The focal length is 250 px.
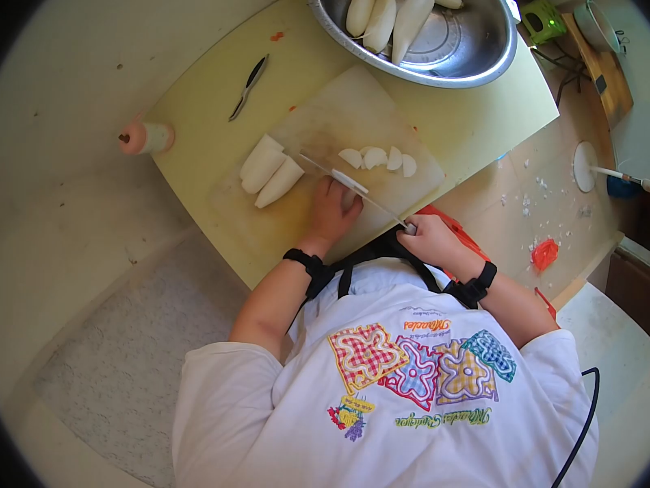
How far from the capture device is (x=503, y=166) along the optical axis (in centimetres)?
114.1

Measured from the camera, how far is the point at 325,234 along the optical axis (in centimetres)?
44.9

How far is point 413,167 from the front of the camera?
1.529ft

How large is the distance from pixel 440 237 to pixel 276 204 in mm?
322

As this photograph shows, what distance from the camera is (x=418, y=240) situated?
0.374 meters

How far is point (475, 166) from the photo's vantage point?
1.560 feet

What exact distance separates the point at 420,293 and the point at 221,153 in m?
0.472

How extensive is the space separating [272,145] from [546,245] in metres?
2.022

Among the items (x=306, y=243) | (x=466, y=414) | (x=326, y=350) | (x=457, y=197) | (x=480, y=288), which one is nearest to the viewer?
(x=466, y=414)

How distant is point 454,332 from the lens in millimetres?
227

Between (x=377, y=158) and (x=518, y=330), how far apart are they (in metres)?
0.391

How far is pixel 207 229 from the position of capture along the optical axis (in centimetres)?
55.9

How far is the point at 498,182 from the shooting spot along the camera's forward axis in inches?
46.60

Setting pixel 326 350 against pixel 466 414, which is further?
pixel 326 350

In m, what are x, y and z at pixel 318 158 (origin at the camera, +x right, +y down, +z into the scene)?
(-0.014, -0.170, 0.475)

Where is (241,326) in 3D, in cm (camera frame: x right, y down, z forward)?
(-12.3, 12.0, 33.6)

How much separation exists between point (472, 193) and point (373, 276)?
3.793ft

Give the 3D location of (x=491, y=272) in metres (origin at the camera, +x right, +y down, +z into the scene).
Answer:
(0.256, 0.043, 0.321)

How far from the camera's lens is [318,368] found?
213mm

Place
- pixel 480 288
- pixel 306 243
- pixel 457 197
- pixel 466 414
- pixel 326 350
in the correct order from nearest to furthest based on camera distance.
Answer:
1. pixel 466 414
2. pixel 326 350
3. pixel 480 288
4. pixel 306 243
5. pixel 457 197

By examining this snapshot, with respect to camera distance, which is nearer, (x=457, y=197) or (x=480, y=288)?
(x=480, y=288)

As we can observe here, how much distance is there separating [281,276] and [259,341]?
0.362 ft

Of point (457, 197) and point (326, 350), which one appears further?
point (457, 197)
